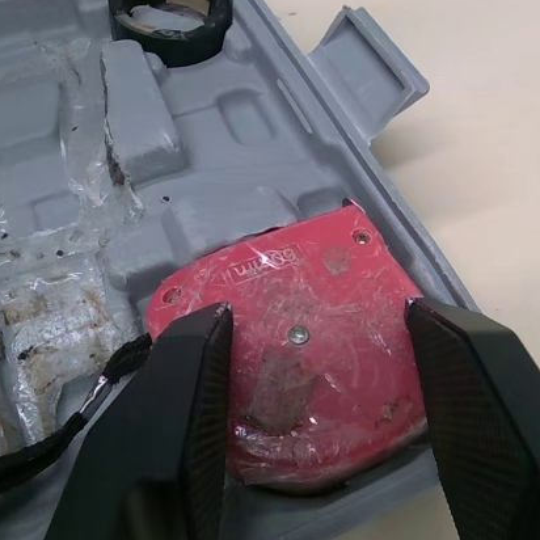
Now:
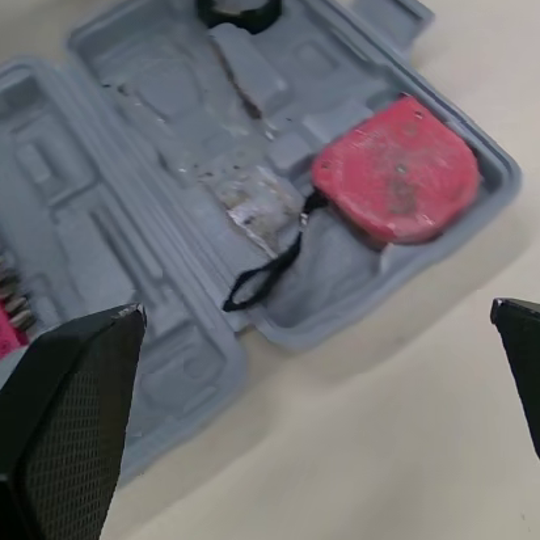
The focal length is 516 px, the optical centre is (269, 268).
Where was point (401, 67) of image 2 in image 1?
[360, 156]
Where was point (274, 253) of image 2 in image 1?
[40, 430]
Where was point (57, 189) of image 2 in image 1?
out of view
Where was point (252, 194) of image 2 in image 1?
[54, 308]
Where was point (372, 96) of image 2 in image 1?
[311, 191]
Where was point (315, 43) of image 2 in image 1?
[250, 97]
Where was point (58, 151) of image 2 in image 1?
out of view
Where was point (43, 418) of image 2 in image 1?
on the gripper
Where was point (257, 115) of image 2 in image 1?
[119, 180]
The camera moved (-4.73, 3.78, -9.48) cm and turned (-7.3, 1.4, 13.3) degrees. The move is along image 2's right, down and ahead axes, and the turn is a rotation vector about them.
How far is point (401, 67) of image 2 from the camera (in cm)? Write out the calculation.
Same point in image 1: (360, 156)
Lens distortion: small
With the camera's turn undone = (360, 156) rotated by (7.3, -1.4, -13.3) degrees = (314, 68)
Shift in x = 314 - 401 = -87 px
Pixels from centre = 314 - 269 = 45 px
Depth = (focal length * move right - pixels from centre * move ahead) / shift = (516 * (-4.73) - 45 * (-9.48)) / (-87) = (-2440.68 - (-426.6)) / (-87) = -2014.08 / (-87) = 23.2 cm
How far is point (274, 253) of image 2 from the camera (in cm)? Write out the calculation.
Same point in image 1: (40, 430)
Lens distortion: small
With the camera's turn undone = (40, 430) rotated by (7.3, -1.4, -13.3) degrees = (69, 410)
Shift in x = 69 - 274 = -205 px
Pixels from centre = 69 - 269 = -200 px
Depth = (focal length * move right - pixels from centre * move ahead) / shift = (516 * (-4.73) - (-200) * (-9.48)) / (-205) = (-2440.68 - 1896) / (-205) = -4336.68 / (-205) = 21.2 cm
